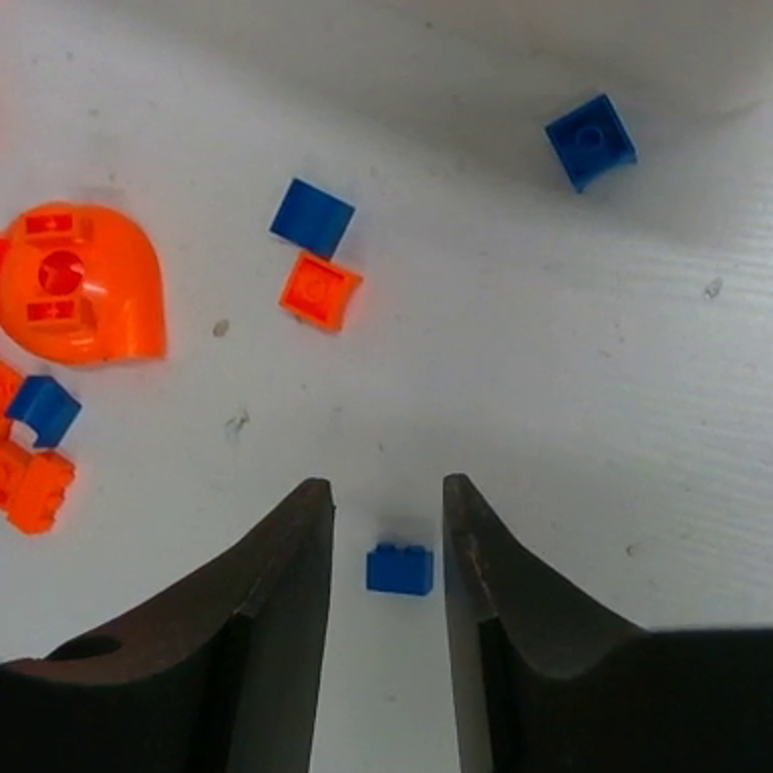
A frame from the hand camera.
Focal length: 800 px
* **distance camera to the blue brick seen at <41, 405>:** 23.5 cm.
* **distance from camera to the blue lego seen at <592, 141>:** 18.4 cm.
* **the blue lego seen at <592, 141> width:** 1.6 cm.
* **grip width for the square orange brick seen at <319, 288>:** 1.7 cm.
